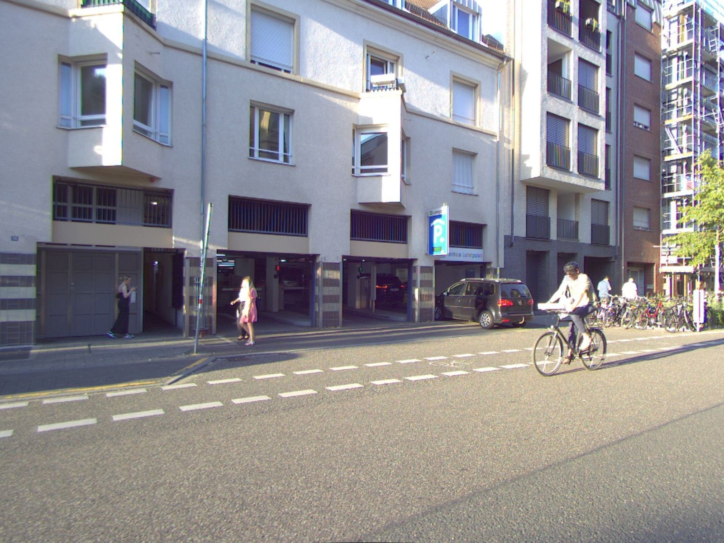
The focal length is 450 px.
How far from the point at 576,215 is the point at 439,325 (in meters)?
11.7

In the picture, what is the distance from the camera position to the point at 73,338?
10932 mm

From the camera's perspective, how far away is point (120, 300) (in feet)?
37.9

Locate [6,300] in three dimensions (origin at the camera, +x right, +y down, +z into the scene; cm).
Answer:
(-786, 62, 999)

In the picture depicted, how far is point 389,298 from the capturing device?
836 inches

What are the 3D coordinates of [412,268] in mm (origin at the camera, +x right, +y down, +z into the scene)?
(1875, -116, 16491)

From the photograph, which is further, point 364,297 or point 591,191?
point 591,191

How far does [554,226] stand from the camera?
22.8 meters

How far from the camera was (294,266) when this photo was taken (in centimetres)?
4364

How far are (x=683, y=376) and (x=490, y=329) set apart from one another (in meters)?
7.34

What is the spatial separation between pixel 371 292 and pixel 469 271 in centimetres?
464

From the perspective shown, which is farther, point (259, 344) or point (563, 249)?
point (563, 249)

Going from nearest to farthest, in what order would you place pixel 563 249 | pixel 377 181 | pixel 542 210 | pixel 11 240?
pixel 11 240
pixel 377 181
pixel 542 210
pixel 563 249

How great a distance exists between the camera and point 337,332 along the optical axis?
41.1 feet

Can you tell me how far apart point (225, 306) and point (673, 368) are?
57.1 feet

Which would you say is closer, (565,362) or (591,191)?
(565,362)

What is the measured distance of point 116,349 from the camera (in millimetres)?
9569

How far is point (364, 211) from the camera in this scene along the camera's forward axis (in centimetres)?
1548

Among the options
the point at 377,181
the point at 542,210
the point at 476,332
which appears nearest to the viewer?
the point at 476,332

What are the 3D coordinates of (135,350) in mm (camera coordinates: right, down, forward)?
(-4856, 1620, 9630)

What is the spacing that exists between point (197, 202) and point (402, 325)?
7.21 metres

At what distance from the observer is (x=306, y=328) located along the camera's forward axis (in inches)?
525

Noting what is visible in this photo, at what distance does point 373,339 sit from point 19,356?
298 inches
